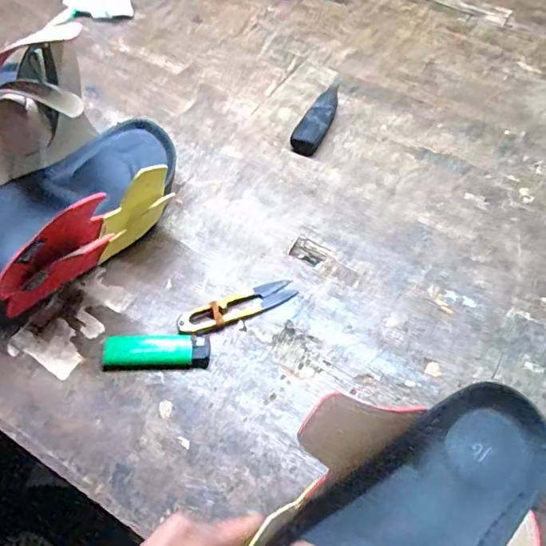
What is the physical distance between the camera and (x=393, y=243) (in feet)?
1.536

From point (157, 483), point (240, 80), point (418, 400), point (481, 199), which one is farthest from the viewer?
point (240, 80)

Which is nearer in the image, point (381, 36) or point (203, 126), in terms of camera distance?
point (203, 126)

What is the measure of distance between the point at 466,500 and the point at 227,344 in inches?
7.88

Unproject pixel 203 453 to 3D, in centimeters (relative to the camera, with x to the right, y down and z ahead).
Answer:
(-4.9, 12.7, 35.8)

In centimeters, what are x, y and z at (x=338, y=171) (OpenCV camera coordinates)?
(6.6, -10.3, 51.5)

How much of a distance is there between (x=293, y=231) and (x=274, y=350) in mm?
120

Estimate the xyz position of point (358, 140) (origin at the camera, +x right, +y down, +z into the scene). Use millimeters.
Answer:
(90, -140, 540)

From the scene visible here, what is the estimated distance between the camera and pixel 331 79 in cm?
59.6

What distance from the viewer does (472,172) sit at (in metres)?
0.521

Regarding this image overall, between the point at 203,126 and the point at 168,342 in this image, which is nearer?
the point at 168,342

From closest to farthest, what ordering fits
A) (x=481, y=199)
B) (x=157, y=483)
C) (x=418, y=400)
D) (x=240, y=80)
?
(x=157, y=483), (x=418, y=400), (x=481, y=199), (x=240, y=80)

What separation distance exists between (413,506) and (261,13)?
1.958 ft

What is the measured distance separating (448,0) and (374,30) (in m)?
0.129

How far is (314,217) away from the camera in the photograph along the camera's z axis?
48.0cm

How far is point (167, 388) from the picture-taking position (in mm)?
385

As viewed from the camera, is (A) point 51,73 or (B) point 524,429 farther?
(A) point 51,73

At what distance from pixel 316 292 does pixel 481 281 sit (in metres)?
0.146

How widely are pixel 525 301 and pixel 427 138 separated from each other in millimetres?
206

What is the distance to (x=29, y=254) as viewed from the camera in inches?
14.15

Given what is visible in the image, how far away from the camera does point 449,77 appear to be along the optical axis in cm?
60.0

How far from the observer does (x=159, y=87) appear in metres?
0.580

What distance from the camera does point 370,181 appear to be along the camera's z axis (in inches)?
19.97
